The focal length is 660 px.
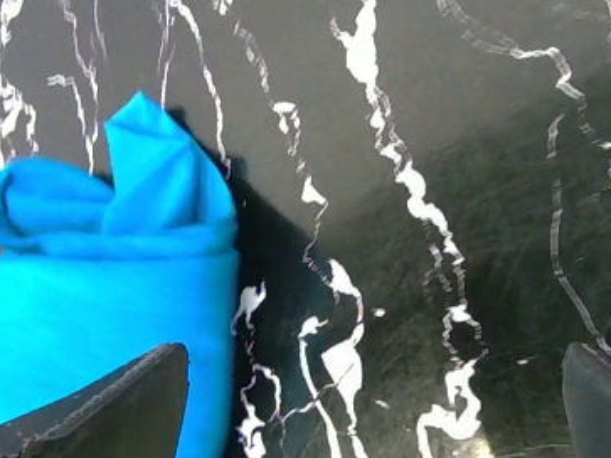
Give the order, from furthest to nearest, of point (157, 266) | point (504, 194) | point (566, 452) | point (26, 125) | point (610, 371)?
1. point (26, 125)
2. point (157, 266)
3. point (504, 194)
4. point (566, 452)
5. point (610, 371)

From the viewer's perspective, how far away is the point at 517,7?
0.197 metres

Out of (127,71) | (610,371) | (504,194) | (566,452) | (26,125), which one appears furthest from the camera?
(26,125)

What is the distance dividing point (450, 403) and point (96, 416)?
117 mm

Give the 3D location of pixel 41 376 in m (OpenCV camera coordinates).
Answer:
(-0.084, 0.047, 0.217)

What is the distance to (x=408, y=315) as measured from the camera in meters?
0.205

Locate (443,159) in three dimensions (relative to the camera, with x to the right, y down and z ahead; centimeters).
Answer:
(4.3, -2.2, 20.5)

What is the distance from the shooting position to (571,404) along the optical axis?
0.137 metres

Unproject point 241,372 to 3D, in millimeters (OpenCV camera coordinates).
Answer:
(-23, 53, 244)

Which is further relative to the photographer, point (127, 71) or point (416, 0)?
point (127, 71)

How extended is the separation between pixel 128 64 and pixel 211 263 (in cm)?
12.9

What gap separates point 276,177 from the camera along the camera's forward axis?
0.245 m

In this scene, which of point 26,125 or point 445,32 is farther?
point 26,125

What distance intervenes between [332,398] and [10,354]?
10.4 cm

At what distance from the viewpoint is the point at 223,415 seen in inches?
8.95

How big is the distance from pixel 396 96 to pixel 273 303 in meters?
0.084

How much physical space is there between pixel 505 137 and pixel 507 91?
1.4cm

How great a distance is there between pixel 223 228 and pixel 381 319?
6.3 cm

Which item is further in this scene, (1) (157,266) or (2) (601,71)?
(1) (157,266)

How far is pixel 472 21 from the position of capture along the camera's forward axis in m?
0.205

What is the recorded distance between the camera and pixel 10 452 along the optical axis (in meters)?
0.090

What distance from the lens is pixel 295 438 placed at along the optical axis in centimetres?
22.5

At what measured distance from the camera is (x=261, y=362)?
0.239 metres
